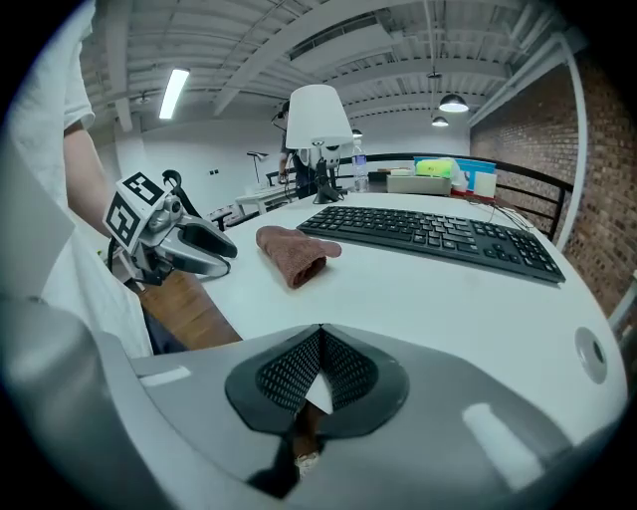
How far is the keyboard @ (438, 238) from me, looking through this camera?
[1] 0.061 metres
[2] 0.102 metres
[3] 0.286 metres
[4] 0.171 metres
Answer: 4
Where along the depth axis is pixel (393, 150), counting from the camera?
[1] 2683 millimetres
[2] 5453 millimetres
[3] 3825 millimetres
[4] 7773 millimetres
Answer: 3
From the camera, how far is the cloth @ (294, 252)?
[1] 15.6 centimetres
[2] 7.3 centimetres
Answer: 1
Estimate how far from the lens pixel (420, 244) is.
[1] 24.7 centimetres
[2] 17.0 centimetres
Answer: 2
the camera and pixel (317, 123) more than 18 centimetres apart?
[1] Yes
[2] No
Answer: 1
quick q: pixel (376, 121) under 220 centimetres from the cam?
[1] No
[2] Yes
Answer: 1
